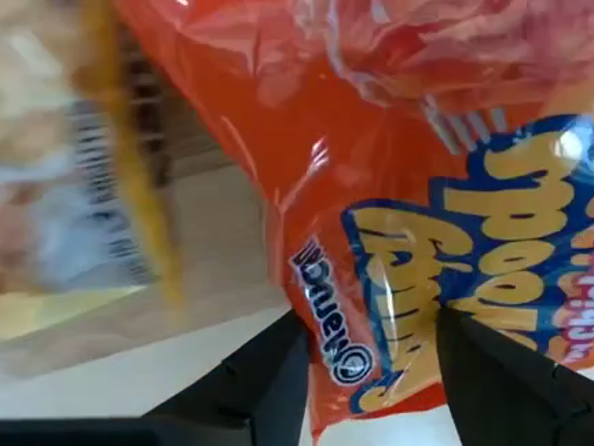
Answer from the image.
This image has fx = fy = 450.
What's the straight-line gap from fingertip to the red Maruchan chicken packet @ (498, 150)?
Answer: 5.1 centimetres.
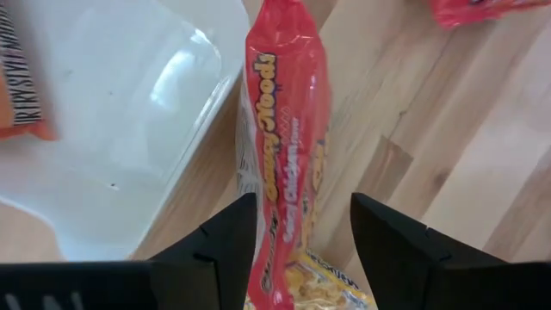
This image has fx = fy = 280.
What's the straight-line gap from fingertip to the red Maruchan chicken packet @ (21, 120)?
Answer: 16.4 centimetres.
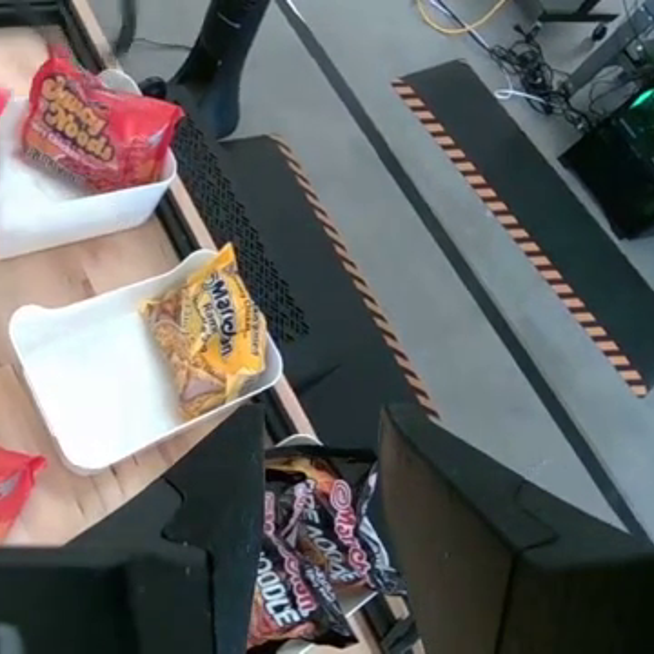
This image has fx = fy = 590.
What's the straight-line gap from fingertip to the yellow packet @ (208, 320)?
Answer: 39.3 centimetres.
